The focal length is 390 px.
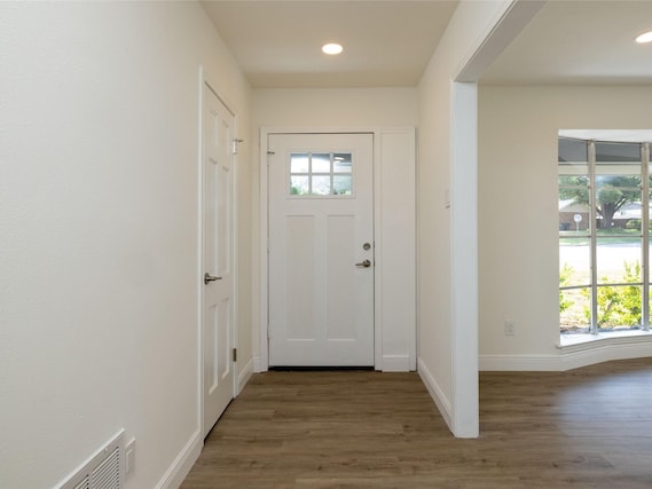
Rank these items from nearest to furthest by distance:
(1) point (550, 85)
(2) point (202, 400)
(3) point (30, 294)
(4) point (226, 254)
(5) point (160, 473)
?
1. (3) point (30, 294)
2. (5) point (160, 473)
3. (2) point (202, 400)
4. (4) point (226, 254)
5. (1) point (550, 85)

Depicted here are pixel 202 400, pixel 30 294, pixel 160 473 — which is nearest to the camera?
pixel 30 294

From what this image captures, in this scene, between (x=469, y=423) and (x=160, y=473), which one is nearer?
(x=160, y=473)

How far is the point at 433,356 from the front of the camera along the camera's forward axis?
2.84 m

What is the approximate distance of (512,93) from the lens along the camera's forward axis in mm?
3360

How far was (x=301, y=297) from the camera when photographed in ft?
11.4

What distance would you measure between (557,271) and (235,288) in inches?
106

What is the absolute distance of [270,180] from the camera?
350 cm

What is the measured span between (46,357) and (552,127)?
3.77 m

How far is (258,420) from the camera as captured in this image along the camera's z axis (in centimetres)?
248

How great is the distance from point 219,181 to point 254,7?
103cm

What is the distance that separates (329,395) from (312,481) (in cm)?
103

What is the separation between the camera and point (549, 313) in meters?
3.35

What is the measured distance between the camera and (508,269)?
11.0ft

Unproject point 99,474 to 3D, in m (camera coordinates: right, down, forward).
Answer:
(-0.72, 0.73, 1.27)

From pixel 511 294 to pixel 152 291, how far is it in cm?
290

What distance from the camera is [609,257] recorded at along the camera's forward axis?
3820 millimetres

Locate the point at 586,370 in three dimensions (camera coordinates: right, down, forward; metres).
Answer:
(2.27, 1.10, 3.35)

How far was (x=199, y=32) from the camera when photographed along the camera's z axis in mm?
2215

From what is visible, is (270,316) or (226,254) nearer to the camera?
(226,254)

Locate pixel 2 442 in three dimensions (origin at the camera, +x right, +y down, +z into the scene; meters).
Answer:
(-0.74, 0.45, 0.93)

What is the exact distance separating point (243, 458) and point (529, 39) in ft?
10.2

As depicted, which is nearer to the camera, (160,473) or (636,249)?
(160,473)
